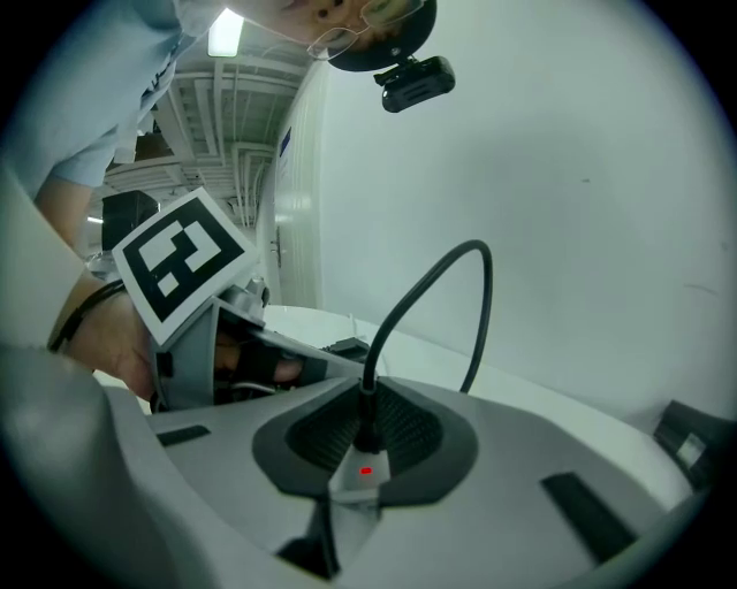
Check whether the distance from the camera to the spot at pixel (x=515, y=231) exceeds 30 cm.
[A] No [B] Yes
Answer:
A
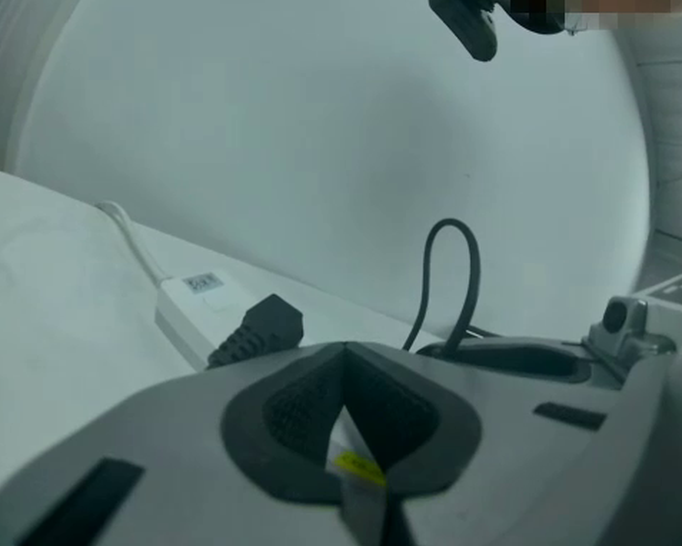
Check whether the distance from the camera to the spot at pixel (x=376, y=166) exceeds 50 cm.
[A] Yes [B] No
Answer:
B
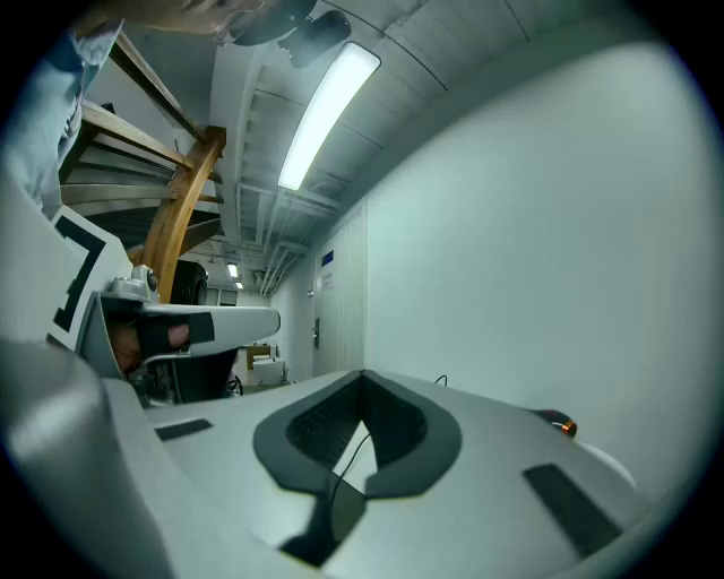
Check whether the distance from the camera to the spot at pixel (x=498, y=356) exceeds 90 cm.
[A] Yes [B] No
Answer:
B
